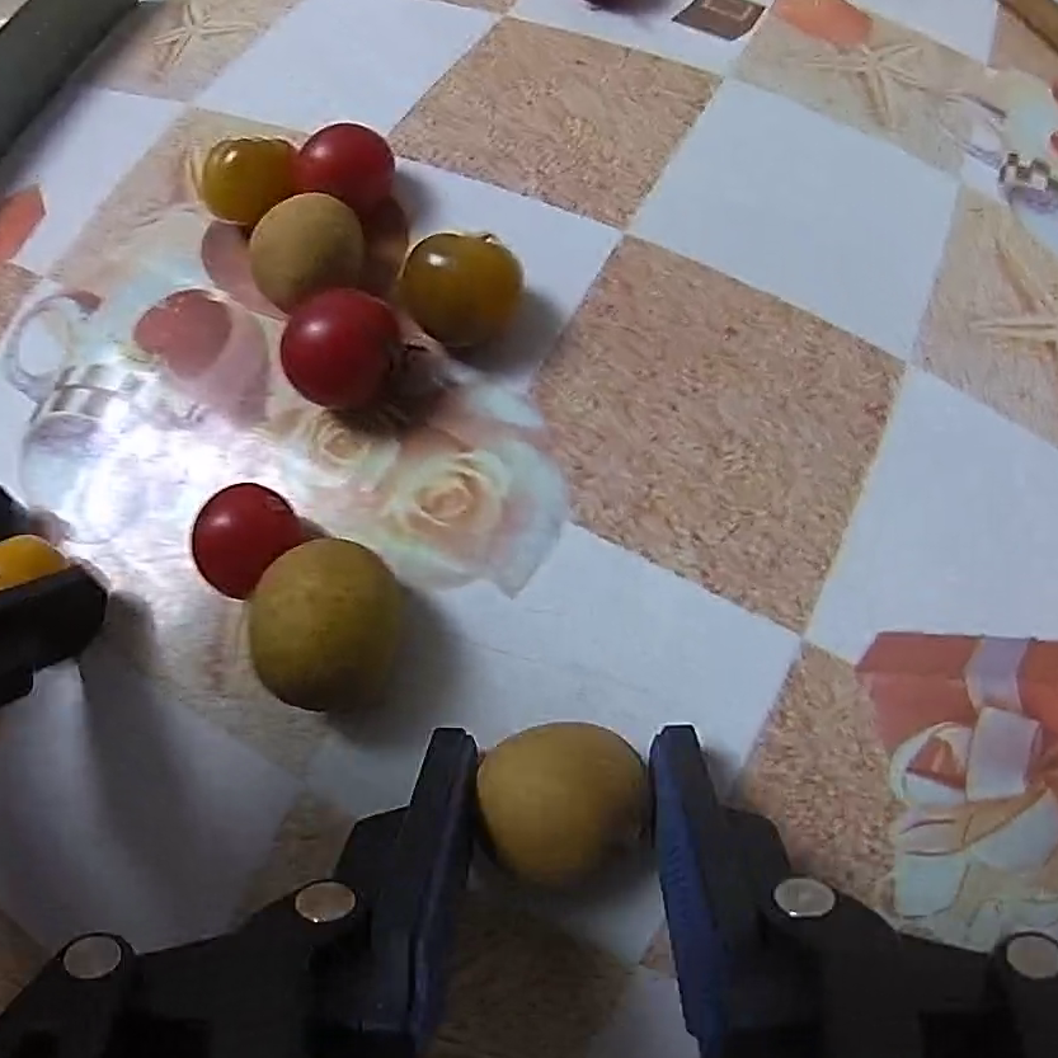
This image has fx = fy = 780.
[request] Tell me which way the brown fruit @ column 306, row 249 should move sideways to be centred in the frame.
(1) right
(2) left
[reply] 1
[request] Relative to the tan round fruit @ column 560, row 788, how far left/right, up/down and forward/back is the brown fruit @ column 306, row 249, using the camera's directions?
(1) left 4.8 centimetres, down 9.1 centimetres, forward 2.6 centimetres
(2) right 4.8 centimetres, up 9.1 centimetres, forward 2.6 centimetres
(3) left 4.8 centimetres, up 9.1 centimetres, forward 2.6 centimetres
(4) right 4.8 centimetres, down 9.1 centimetres, forward 2.6 centimetres
[reply] 3
[request] What horizontal direction, left or right, takes the tan round fruit @ column 560, row 788 to the red tomato @ column 341, row 341 in this picture?
(1) right
(2) left
[reply] 2
[request] In the wrist camera image, which vertical direction is the tan round fruit @ column 560, row 788 from the red tomato @ column 341, row 341? Select down or up.
(1) down
(2) up
[reply] 1
[request] Is the tan round fruit @ column 560, row 788 wider than 5.1 centimetres in width?
(1) No
(2) Yes
[reply] 1
